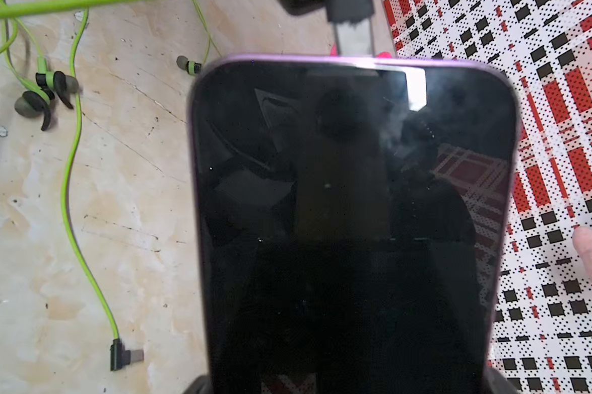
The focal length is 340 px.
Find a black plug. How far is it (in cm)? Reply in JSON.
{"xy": [122, 356], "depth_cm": 24.9}
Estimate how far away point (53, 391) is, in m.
0.222
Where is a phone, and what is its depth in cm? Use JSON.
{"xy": [353, 157], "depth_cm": 7.4}
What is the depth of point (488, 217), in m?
0.077
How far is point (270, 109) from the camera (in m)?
0.073
